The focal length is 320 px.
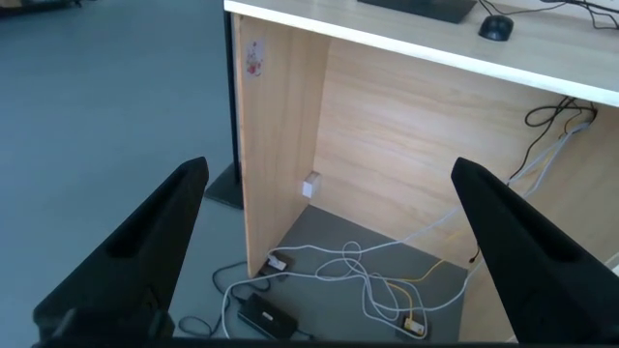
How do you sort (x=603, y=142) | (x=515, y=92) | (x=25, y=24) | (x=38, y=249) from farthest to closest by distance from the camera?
(x=25, y=24) > (x=38, y=249) > (x=515, y=92) > (x=603, y=142)

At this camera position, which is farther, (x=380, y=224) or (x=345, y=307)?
(x=380, y=224)

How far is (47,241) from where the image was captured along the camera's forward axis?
4.184 ft

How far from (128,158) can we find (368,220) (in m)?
1.258

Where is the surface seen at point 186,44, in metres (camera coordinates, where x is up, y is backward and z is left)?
(1.066, -2.544, 0.970)

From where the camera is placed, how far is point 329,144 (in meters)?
1.229

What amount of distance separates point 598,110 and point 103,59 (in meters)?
2.803

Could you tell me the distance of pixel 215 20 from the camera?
2886mm

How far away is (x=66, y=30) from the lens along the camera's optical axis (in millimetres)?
2703

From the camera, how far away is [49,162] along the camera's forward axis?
1.597 meters

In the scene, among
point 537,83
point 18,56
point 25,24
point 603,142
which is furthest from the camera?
point 25,24

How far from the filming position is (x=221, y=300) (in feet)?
3.744

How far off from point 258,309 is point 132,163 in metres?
1.056

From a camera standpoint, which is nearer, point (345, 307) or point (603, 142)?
point (603, 142)

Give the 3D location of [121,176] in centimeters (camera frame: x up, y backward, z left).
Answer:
(1.4, -157.4, 91.8)

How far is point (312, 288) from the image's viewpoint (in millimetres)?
1199

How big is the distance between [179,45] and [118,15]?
940 millimetres

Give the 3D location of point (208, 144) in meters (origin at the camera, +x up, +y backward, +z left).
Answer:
(0.191, -1.771, 0.551)

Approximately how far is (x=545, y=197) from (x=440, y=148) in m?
0.319

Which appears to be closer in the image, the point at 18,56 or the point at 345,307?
the point at 345,307

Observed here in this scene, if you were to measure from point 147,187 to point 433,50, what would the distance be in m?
1.450

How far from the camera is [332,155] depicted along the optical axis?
125.3 cm

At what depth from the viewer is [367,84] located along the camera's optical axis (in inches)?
40.44
